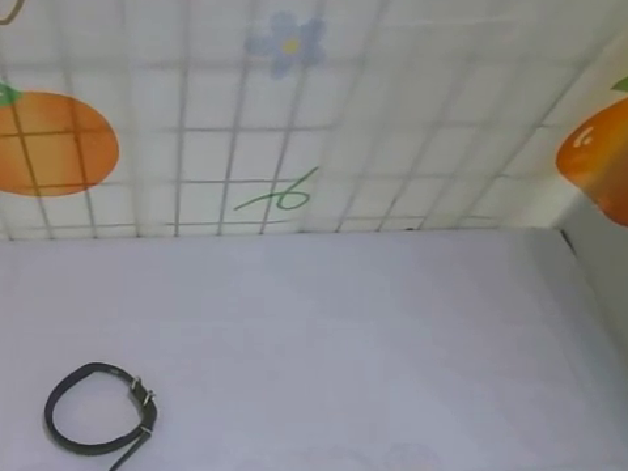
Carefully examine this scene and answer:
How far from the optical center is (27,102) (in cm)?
56.1

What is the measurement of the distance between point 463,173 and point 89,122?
16.40 inches

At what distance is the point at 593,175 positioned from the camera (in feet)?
2.58

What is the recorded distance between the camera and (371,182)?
29.96 inches

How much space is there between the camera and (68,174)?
66.0 cm

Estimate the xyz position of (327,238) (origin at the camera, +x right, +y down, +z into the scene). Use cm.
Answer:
(1.6, 0.4, 83.1)

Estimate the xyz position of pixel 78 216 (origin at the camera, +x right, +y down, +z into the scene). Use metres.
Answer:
(-0.272, -0.026, 0.725)

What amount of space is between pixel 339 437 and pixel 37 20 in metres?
0.50

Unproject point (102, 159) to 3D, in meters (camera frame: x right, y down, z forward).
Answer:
(-0.216, -0.088, 0.650)

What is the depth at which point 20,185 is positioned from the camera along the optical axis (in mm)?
657

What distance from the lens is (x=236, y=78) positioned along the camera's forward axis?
0.59 m

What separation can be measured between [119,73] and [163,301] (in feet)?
0.93

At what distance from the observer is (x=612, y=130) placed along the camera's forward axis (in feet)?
2.44

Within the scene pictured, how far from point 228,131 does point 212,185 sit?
94mm

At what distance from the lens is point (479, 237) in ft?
2.83

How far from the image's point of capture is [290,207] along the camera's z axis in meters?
0.77

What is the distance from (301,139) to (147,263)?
0.24m
